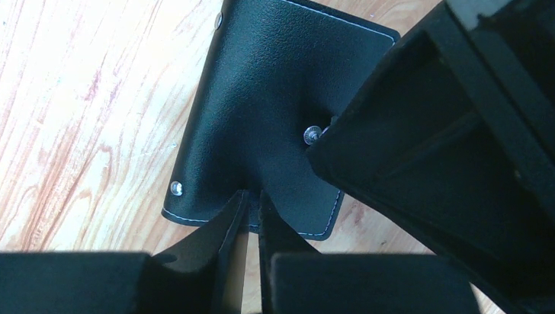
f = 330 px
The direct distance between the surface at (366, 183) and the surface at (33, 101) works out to one hundred thirty-eight millimetres.
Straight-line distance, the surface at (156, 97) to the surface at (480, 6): one hundred twenty-four millimetres.
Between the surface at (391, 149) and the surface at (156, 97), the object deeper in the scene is the surface at (156, 97).
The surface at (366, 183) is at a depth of one hundred twelve millimetres.
